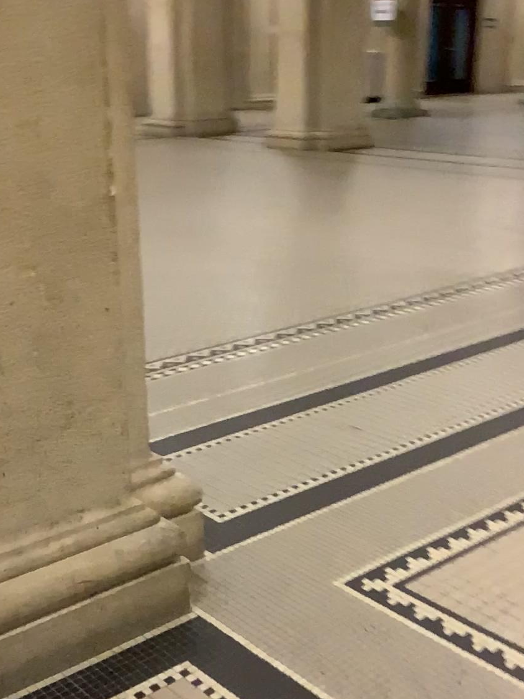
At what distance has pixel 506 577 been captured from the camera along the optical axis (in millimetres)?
2382

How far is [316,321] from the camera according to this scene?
14.8 ft

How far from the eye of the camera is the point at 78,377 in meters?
1.97

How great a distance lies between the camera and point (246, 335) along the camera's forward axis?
4.28 m

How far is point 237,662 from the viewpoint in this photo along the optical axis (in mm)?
2030

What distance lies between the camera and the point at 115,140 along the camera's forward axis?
1942mm

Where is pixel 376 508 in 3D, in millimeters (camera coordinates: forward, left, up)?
(2747, -320, -442)

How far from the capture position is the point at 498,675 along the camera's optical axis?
1.99 m

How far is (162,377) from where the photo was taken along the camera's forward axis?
3.74 meters

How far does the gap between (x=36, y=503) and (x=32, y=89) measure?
793mm

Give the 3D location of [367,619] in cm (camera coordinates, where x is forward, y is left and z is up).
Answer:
(219, -24, -60)

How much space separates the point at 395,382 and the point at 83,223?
6.80 ft

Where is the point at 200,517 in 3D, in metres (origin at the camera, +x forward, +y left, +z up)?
(2.60, 0.16, -0.44)

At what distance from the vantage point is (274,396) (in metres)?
3.58
